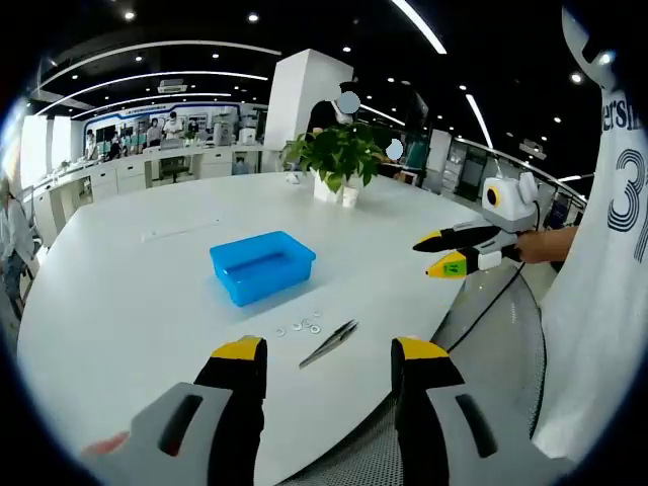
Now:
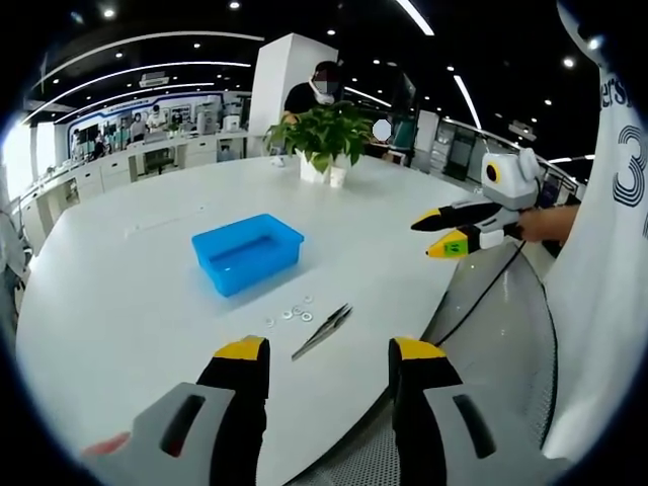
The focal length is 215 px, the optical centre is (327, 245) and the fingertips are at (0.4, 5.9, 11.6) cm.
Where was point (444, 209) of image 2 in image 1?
[446, 231]
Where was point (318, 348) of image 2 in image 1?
[324, 358]
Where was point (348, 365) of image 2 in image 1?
[352, 374]
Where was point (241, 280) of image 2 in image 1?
[255, 292]
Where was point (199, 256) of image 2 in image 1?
[216, 267]
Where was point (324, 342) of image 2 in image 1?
[330, 353]
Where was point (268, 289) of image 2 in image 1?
[280, 302]
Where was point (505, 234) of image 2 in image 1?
[503, 256]
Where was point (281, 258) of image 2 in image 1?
[294, 274]
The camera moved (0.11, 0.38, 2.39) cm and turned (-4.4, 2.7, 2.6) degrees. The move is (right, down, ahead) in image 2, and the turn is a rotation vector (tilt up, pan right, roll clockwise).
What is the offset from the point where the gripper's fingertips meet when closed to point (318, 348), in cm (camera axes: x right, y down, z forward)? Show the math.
Match in image 1: (324, 358)
Lens distortion: too large to triangulate
Estimated depth ~ 24.3 cm
Right of the camera ~ -1.2 cm
Down from the camera ~ 12.7 cm
From the fingertips = (right, down, depth) - fingertips = (-1.2, 12.7, 24.3) - (0.4, 5.9, 11.6) = (-1.6, 6.8, 12.7) cm
Between the fingers? no
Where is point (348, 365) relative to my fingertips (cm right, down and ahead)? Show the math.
Match in image 1: (352, 374)
Lens distortion: too large to triangulate
Estimated depth ~ 22.8 cm
Right of the camera ~ 2.5 cm
Down from the camera ~ 14.3 cm
From the fingertips = (right, down, depth) - fingertips = (2.5, 14.3, 22.8) - (0.4, 5.9, 11.6) = (2.1, 8.4, 11.2) cm
Between the fingers? no
